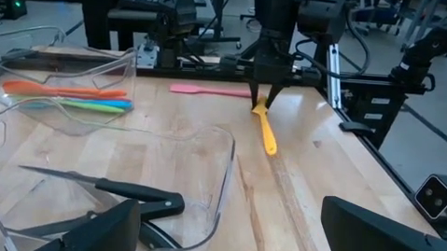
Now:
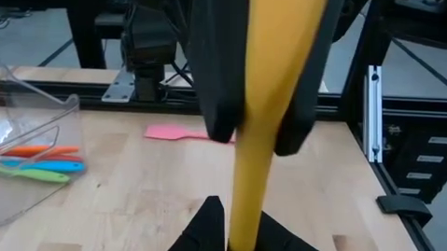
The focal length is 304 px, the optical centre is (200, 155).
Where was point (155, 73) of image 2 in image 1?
[175, 46]
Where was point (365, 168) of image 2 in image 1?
[330, 111]
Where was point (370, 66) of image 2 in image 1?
[330, 45]
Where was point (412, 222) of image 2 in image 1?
[363, 137]
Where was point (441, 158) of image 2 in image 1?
[381, 115]
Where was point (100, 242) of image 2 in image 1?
[158, 143]
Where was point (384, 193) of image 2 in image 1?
[342, 121]
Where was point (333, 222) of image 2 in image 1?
[312, 135]
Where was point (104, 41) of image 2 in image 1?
[111, 32]
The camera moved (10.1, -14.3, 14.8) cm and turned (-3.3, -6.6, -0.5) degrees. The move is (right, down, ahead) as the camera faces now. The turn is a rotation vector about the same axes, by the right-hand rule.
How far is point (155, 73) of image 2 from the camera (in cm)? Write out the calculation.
Same point in image 1: (175, 46)
Lens distortion: small
With the camera's turn undone = (175, 46) rotated by (3.3, 6.6, 0.5) degrees = (211, 26)
Shift in x = 211 - 155 = 56 px
Pixels from centre = 211 - 200 = 11 px
Depth = (focal length * move right - pixels from centre * move ahead) / shift = (304 * 10.1 - 11 * 14.8) / 56 = (3070.4 - 162.8) / 56 = 2907.6 / 56 = 51.9 cm
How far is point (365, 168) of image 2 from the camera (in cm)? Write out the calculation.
Same point in image 1: (330, 111)
Lens distortion: small
With the camera's turn undone = (330, 111) rotated by (3.3, 6.6, 0.5) degrees = (376, 91)
Shift in y = 91 - 168 = -77 px
Pixels from centre = 91 - 155 = -64 px
Depth = (focal length * move down - pixels from centre * move ahead) / shift = (304 * (-14.3) - (-64) * 14.8) / (-77) = (-4347.2 - (-947.2)) / (-77) = -3400 / (-77) = 44.2 cm
